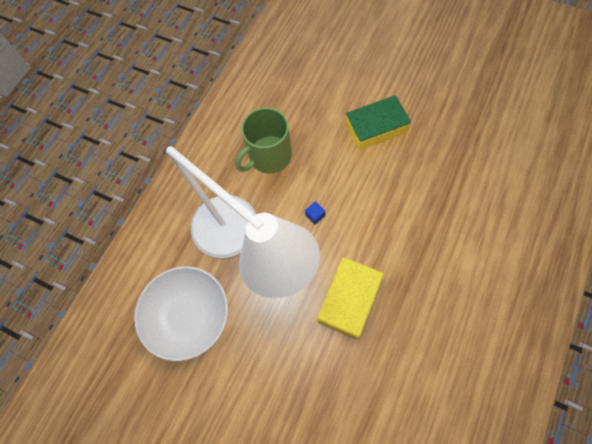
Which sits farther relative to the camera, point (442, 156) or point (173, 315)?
point (442, 156)

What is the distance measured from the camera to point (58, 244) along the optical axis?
175.9cm

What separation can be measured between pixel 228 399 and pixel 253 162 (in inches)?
16.45

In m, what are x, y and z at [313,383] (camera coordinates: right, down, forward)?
(0.028, 0.260, 0.743)

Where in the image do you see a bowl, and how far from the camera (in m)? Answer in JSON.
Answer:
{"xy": [180, 314], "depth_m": 0.792}

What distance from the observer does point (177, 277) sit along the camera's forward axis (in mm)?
798

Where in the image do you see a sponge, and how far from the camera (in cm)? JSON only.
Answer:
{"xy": [377, 122], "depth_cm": 87.2}

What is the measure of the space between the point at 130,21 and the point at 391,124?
177.0cm

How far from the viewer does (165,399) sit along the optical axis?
74.7 centimetres

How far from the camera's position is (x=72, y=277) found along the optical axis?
170.6cm

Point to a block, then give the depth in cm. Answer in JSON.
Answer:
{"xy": [314, 213], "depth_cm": 82.3}

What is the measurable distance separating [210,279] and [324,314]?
20.2 centimetres

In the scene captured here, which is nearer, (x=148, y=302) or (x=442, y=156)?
(x=148, y=302)

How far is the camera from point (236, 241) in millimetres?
821

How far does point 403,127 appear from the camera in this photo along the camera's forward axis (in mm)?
875

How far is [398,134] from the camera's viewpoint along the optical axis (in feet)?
2.932

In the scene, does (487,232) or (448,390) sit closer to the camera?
(448,390)

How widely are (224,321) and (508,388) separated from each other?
1.516 ft

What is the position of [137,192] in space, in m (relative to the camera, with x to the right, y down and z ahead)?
(-0.628, -0.115, 1.822)

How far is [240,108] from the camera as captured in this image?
94.7 centimetres
